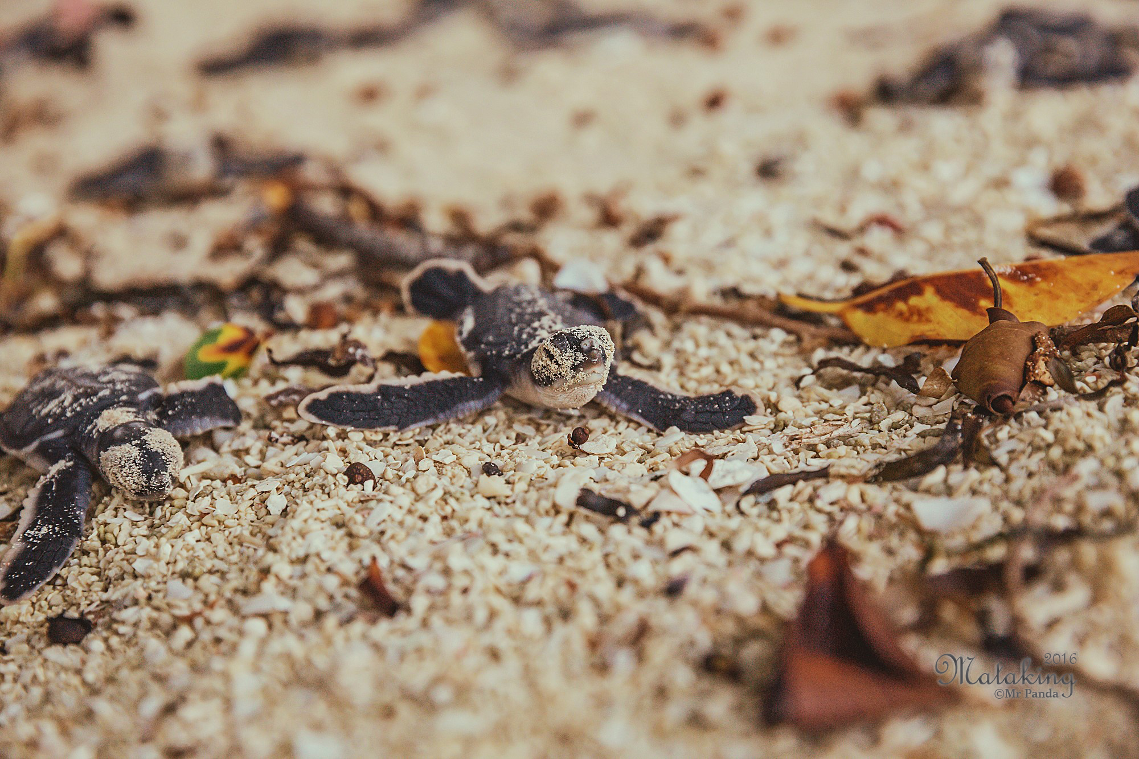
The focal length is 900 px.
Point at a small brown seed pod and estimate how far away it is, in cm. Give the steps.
Location: (996, 356)
Edge pixels: (986, 408), (987, 261)
Apparent size = sqrt((987 - 986)^2 + (408 - 261)^2) = 147 px
True size: about 2.5 cm
Distance = focal length * true size / apparent size = 900 * 2.5 / 147 = 15.3 cm
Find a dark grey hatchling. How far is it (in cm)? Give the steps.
Location: (512, 364)
Edge pixels: (300, 401), (755, 405)
Apparent size = sqrt((755 - 300)^2 + (405 - 401)^2) = 455 px
True size: about 8.8 cm
Distance = focal length * true size / apparent size = 900 * 8.8 / 455 = 17.4 cm
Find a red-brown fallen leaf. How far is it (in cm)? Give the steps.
Location: (843, 657)
Edge pixels: (811, 559), (868, 719)
Apparent size = sqrt((868 - 811)^2 + (719 - 559)^2) = 170 px
True size: about 2.2 cm
Distance = focal length * true size / apparent size = 900 * 2.2 / 170 = 11.6 cm
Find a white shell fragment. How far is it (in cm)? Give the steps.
Location: (947, 512)
Edge pixels: (913, 515), (991, 507)
Apparent size = sqrt((991 - 913)^2 + (515 - 507)^2) = 78 px
True size: about 1.2 cm
Distance = focal length * true size / apparent size = 900 * 1.2 / 78 = 13.8 cm
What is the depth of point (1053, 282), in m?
0.170
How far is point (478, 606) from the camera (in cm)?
13.4
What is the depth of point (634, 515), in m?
0.147
